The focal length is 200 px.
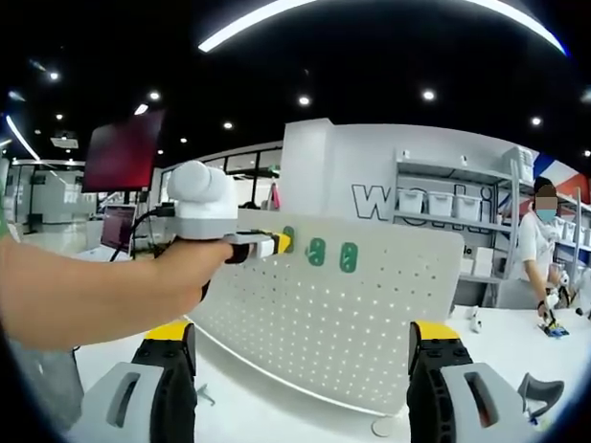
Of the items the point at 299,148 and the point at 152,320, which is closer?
the point at 152,320

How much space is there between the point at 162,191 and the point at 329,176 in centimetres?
577.8

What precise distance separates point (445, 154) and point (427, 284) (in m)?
2.742

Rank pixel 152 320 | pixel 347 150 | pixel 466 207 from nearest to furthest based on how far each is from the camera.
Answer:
1. pixel 152 320
2. pixel 466 207
3. pixel 347 150

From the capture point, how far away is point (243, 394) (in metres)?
0.291

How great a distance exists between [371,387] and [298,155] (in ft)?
9.461

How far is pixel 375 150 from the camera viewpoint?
253.1 cm

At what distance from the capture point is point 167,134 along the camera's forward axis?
4.149 m

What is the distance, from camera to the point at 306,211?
2.760 m

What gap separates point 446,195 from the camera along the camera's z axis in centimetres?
159.2

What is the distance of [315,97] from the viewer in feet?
9.188

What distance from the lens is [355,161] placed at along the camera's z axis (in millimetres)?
2676

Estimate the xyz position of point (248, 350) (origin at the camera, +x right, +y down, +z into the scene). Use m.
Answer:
(-0.113, 0.302, 0.396)

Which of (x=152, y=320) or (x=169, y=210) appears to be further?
(x=169, y=210)

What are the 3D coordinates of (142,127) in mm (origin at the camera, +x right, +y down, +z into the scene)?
(-642, -401, 598)

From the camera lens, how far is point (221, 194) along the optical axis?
7.29 inches

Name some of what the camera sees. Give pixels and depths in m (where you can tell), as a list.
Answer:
- pegboard (375, 320): 0.260 m
- white table (280, 416)

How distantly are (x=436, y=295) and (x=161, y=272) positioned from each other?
0.327m
